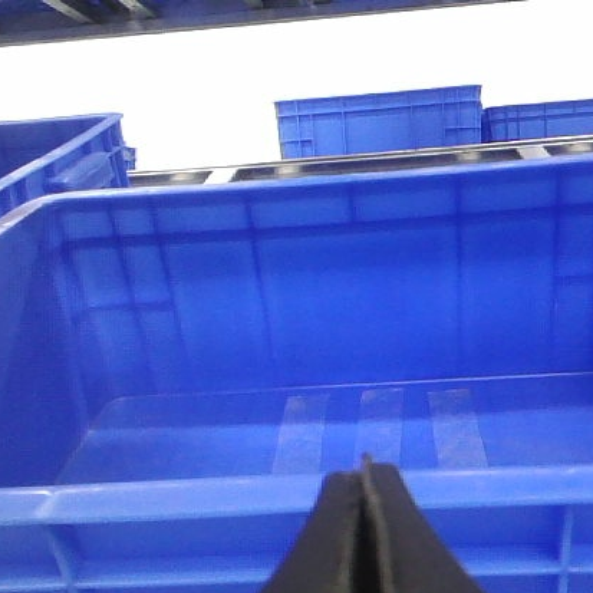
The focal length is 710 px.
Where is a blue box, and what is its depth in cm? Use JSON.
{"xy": [428, 118], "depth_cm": 150.2}
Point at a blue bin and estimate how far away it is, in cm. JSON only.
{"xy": [138, 372], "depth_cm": 53.3}
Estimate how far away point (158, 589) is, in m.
0.206
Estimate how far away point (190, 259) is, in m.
0.490
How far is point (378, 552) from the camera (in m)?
0.087
